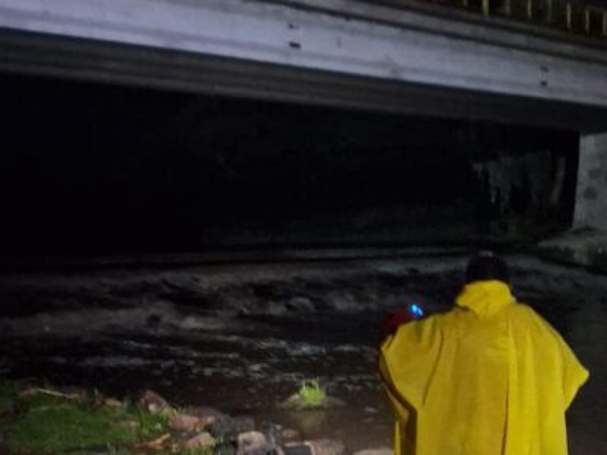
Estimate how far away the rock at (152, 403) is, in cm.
811.7
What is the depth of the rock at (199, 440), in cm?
695.1
